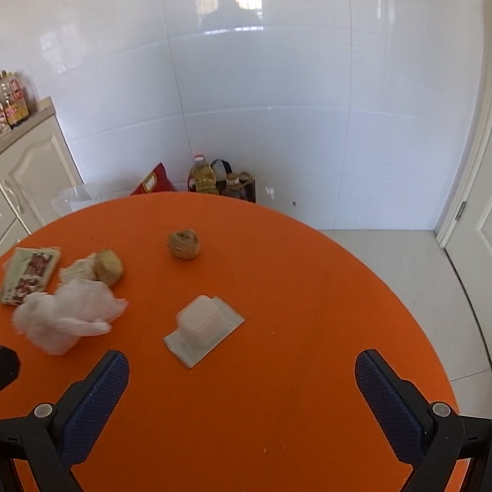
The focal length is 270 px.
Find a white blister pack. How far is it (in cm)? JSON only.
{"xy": [204, 329], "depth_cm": 16.0}
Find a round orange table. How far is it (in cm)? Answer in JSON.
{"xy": [291, 425], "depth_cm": 12.8}
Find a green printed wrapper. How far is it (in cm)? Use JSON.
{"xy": [30, 275], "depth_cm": 20.8}
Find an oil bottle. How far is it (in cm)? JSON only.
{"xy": [202, 176], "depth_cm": 92.1}
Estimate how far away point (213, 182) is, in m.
0.935
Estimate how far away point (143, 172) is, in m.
0.991
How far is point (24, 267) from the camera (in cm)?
21.3
